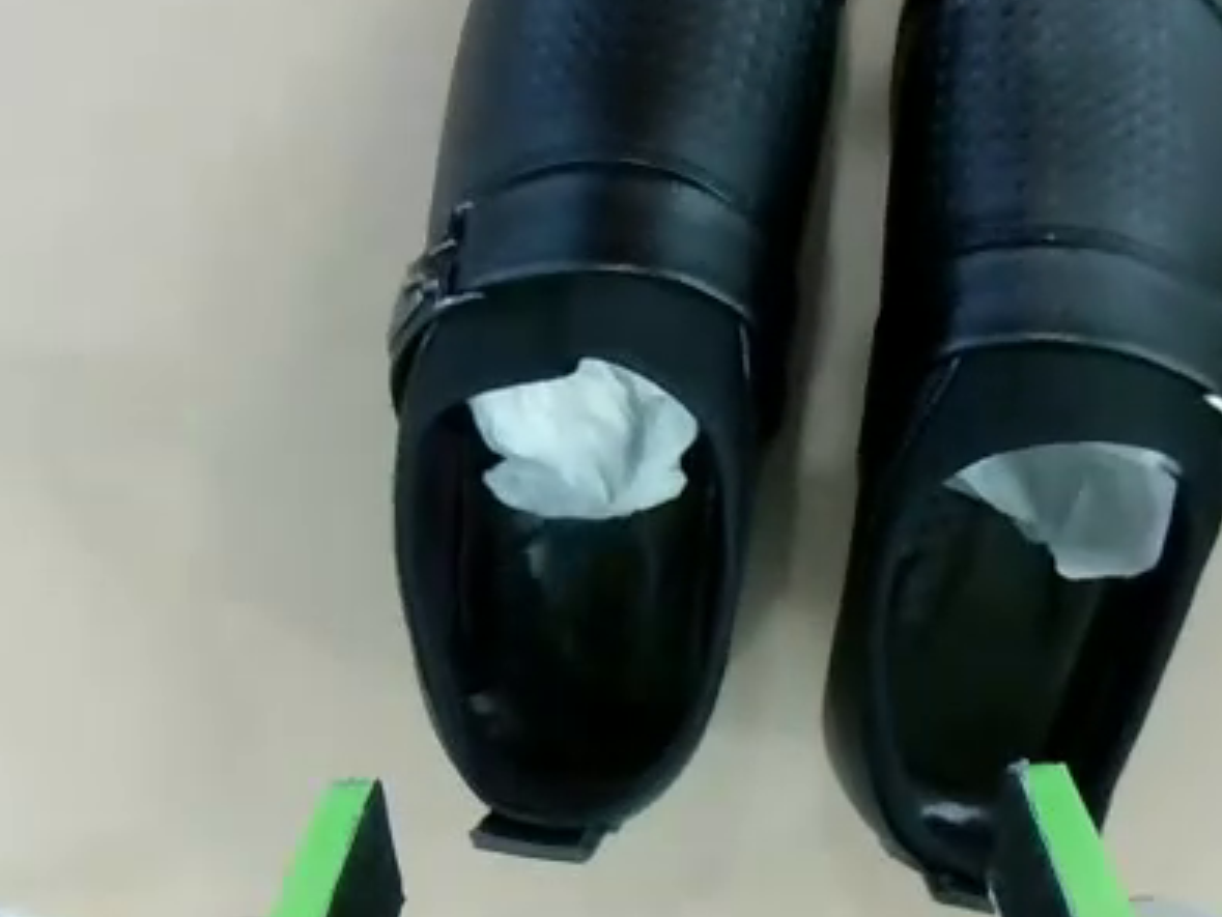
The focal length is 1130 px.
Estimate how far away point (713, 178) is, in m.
0.207
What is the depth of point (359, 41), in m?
0.272
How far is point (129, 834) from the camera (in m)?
0.341
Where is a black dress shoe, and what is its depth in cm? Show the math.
Location: (642, 79)
Opposite edges: (431, 245), (790, 301)
Size in the image = √((790 − 431)² + (301 − 245)²) = 363 px
True size ≈ 7.2 cm
Distance = focal length × true size ÷ size in the image = 1130 × 7.2 ÷ 363 = 22.4 cm
